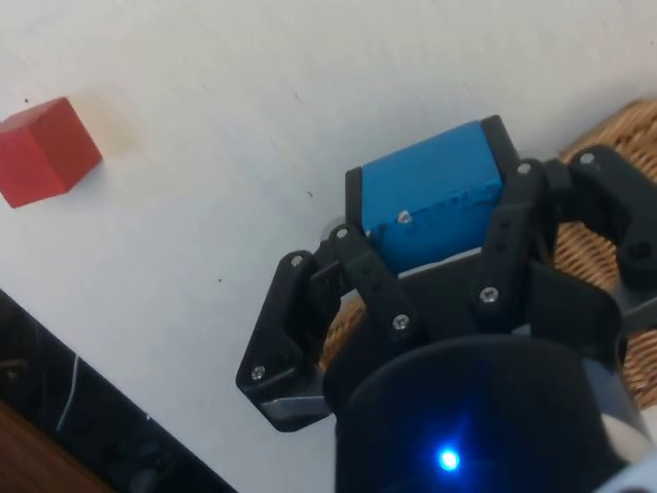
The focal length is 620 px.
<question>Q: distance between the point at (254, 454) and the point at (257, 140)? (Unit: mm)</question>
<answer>Approximately 336 mm.</answer>
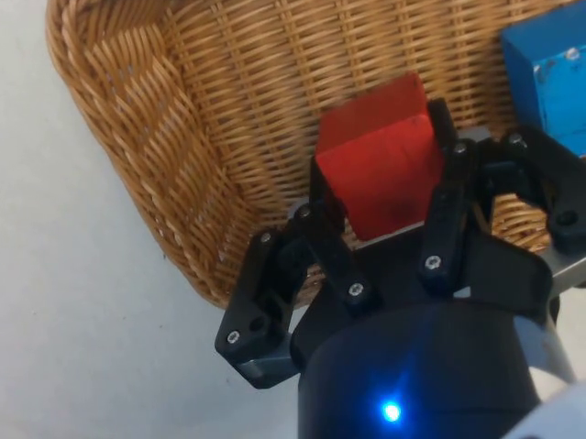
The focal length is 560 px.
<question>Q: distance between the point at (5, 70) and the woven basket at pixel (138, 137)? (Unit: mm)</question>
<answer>Approximately 103 mm.</answer>
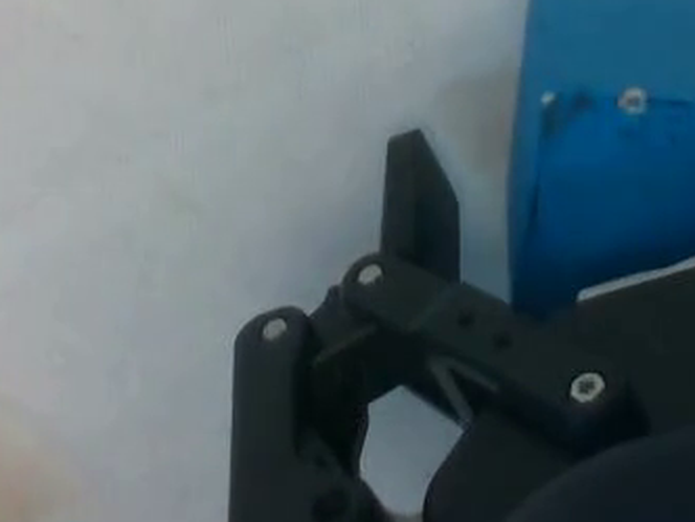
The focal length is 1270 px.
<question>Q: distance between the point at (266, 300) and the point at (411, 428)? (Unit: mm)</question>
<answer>Approximately 50 mm.</answer>
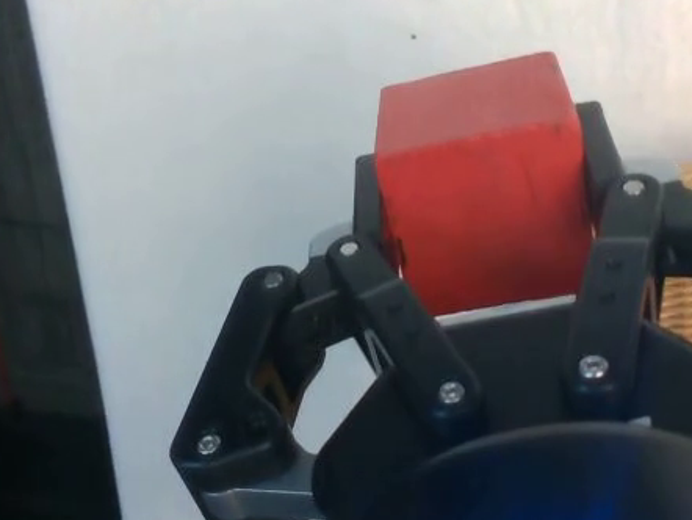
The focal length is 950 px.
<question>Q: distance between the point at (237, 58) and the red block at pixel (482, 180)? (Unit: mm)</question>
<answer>Approximately 268 mm.</answer>
